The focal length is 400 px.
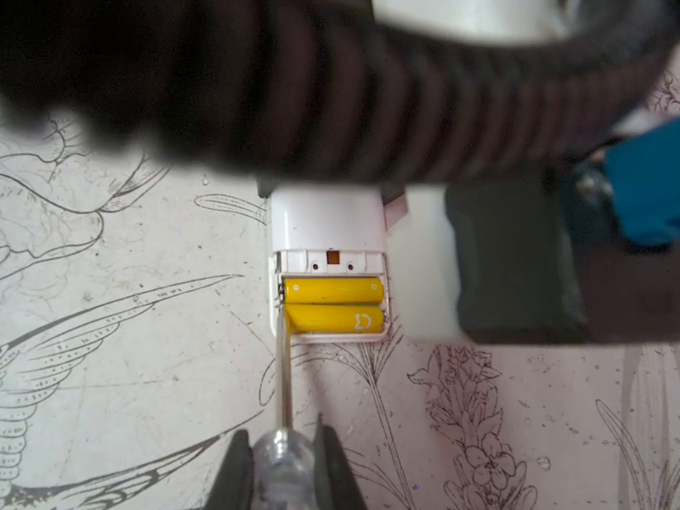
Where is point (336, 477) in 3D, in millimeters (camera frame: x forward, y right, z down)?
(74, -1, 36)

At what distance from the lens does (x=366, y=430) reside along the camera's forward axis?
7.15 inches

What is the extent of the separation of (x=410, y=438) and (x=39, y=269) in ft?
0.559

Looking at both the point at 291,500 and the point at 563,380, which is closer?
the point at 291,500

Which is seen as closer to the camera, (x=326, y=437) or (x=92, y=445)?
(x=326, y=437)

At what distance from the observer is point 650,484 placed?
22.2cm

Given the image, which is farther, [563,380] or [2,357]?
[563,380]

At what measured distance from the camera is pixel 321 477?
0.252 feet

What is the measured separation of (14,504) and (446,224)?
0.170 m

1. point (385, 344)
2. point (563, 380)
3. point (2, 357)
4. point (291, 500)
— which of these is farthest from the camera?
point (563, 380)

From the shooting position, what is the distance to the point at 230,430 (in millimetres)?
163

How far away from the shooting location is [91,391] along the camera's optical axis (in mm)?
149

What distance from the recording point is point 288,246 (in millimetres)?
174

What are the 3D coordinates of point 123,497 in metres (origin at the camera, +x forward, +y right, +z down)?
(0.146, -0.080, 0.084)

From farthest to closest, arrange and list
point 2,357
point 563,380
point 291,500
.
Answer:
point 563,380
point 2,357
point 291,500

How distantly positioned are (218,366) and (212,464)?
0.111ft

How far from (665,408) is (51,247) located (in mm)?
301

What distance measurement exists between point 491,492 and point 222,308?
0.138 meters

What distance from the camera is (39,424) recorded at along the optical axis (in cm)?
14.1

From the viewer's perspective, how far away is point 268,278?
182 mm

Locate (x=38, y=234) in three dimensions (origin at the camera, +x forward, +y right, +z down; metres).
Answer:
(0.153, -0.127, -0.008)

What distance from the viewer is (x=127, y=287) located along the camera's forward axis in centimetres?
16.1
